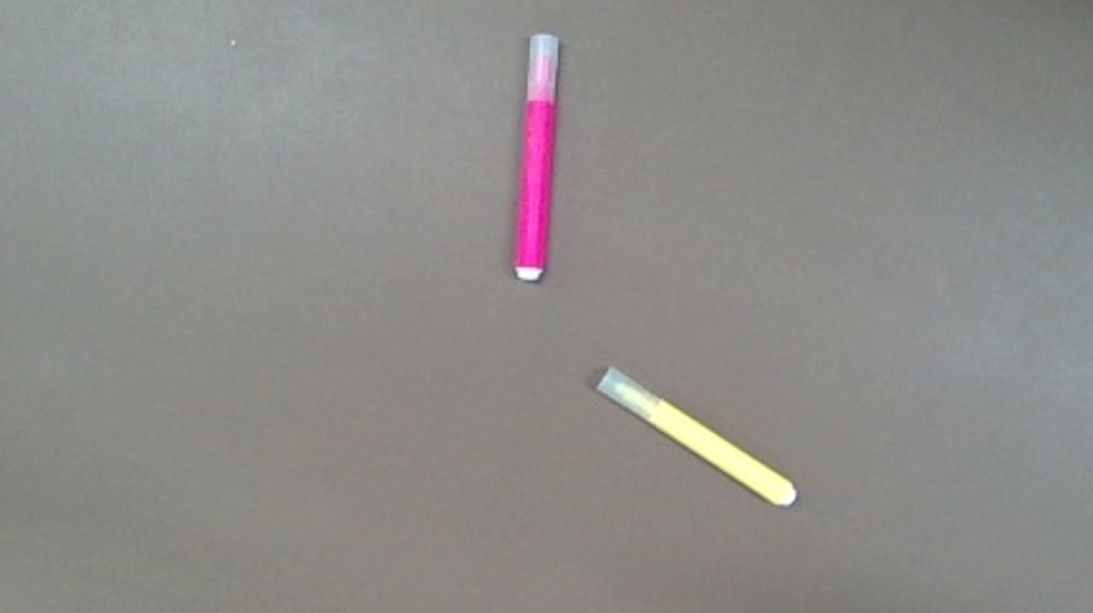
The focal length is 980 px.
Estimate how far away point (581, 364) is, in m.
0.572
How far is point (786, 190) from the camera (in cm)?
55.2
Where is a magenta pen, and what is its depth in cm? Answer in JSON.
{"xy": [538, 160], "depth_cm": 54.6}
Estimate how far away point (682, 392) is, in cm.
57.3
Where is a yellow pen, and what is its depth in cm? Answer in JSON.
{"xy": [695, 440], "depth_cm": 57.2}
